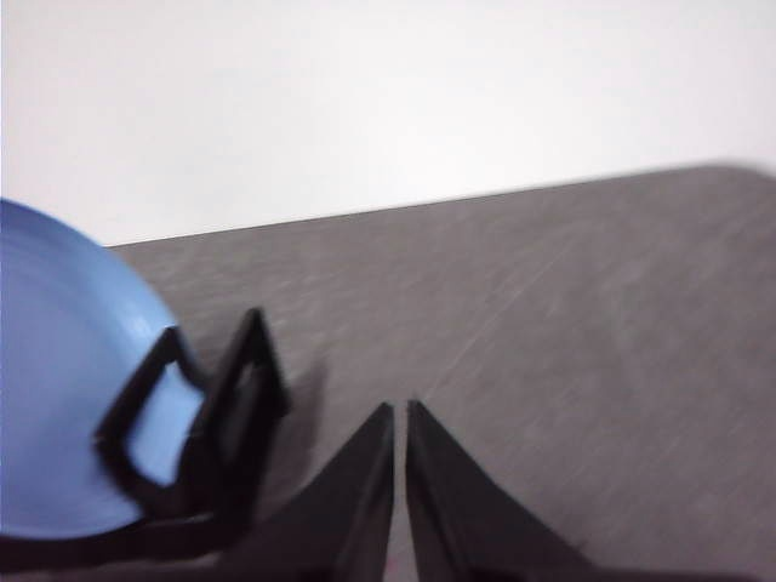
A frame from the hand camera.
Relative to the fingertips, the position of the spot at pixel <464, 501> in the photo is lower.
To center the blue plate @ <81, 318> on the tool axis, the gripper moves 7.8 in to the left and 2.7 in down.
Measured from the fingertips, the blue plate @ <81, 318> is 11.7 in away.
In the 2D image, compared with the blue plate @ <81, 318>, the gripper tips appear lower.
